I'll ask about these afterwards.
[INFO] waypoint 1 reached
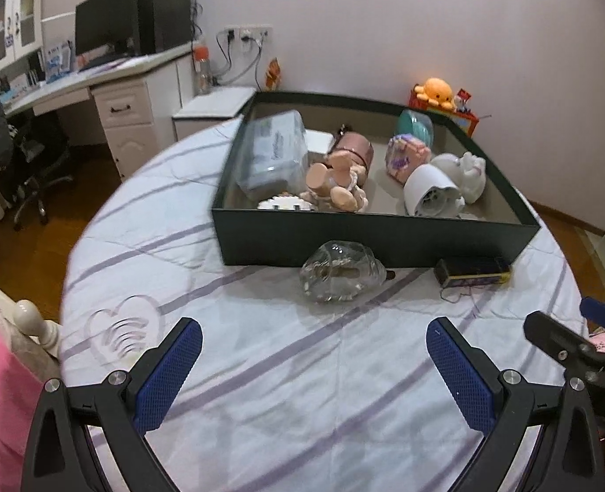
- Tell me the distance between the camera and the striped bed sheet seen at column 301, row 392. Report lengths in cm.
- about 14.1 centimetres
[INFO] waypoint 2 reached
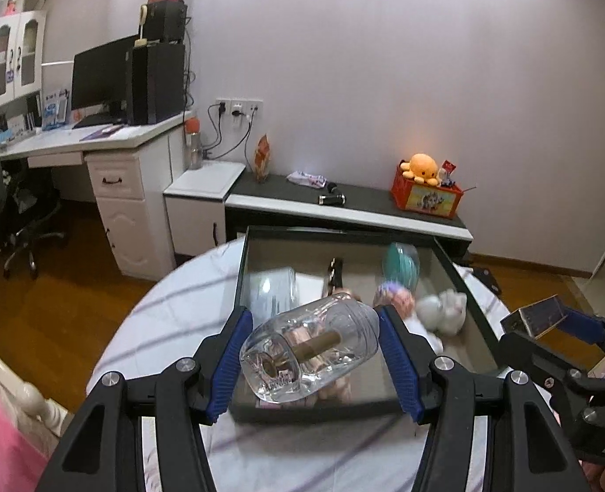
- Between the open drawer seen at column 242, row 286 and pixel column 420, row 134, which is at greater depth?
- pixel column 420, row 134
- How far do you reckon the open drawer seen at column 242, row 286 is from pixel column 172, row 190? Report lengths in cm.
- about 102.2 centimetres
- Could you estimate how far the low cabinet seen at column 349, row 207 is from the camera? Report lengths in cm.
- about 119.3 centimetres
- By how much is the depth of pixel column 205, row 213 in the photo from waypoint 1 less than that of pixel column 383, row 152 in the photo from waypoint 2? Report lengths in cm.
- 107.8 centimetres
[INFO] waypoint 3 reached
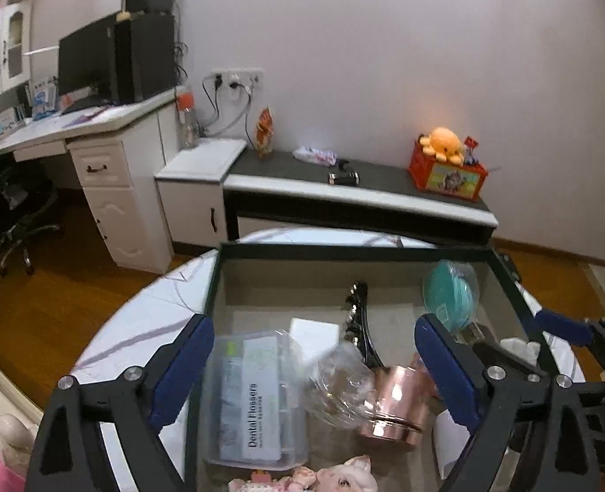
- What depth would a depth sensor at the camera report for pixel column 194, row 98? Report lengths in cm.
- about 107.7 centimetres
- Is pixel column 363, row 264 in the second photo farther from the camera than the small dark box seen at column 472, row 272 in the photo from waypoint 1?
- yep
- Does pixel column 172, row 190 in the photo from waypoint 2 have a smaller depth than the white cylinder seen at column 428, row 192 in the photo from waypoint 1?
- nope
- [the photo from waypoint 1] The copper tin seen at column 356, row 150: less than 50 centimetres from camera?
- yep
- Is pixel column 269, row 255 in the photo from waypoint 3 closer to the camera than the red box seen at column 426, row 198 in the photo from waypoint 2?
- yep
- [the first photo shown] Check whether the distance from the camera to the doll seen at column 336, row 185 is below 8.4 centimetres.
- nope
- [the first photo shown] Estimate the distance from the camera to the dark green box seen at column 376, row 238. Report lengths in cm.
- about 17.7 centimetres
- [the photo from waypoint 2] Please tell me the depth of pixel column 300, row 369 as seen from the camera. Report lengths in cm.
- about 9.7 centimetres
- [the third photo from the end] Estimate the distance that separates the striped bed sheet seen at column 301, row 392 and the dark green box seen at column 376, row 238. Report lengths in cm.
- about 10.9 centimetres
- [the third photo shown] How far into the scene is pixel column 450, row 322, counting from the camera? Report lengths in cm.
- about 20.5 centimetres
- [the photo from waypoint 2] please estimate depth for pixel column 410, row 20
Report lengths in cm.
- about 87.1 centimetres
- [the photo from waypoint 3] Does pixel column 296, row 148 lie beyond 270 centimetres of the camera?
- nope
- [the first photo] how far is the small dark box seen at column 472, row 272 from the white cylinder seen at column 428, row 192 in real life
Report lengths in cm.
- about 8.1 centimetres
